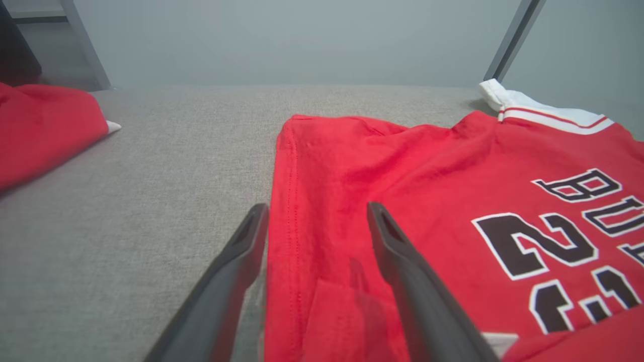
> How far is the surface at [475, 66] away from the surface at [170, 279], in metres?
0.778 metres
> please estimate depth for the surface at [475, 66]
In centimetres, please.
61.8 centimetres
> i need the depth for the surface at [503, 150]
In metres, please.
0.207 metres
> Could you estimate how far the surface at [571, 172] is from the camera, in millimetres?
195 millimetres
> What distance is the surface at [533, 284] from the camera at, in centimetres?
13.4 centimetres
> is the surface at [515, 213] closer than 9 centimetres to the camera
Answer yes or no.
No
